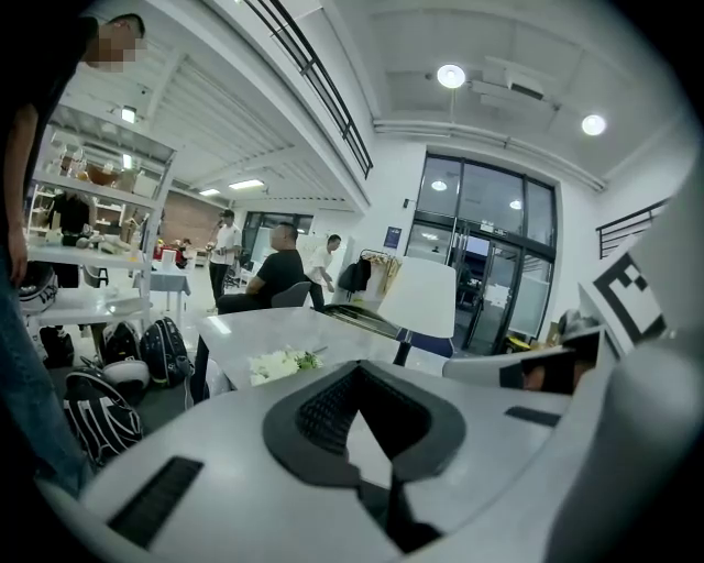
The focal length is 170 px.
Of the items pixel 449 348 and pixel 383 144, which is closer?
pixel 449 348

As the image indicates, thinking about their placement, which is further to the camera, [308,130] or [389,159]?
[389,159]

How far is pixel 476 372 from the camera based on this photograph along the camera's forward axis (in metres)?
0.091

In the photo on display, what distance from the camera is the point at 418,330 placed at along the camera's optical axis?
34.0cm

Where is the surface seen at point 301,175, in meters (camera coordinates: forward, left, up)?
(2.901, 1.029, 2.081)

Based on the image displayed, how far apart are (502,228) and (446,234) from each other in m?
1.340

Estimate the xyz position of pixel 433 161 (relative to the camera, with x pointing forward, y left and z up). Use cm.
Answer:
(339.4, -199.7, 297.9)

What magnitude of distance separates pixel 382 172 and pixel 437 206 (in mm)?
1525

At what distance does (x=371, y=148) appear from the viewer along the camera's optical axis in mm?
3465

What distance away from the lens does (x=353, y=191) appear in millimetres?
2892

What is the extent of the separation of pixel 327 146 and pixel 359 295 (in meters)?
2.677

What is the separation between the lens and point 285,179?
10.375ft

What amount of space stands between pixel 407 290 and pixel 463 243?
316.9cm

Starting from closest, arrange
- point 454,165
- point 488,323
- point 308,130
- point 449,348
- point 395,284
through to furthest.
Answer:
point 395,284
point 449,348
point 308,130
point 488,323
point 454,165

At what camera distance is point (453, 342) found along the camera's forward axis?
3092mm

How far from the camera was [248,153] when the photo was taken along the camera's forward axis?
88.53 inches

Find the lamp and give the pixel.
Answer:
(421, 297)

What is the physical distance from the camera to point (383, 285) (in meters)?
3.176
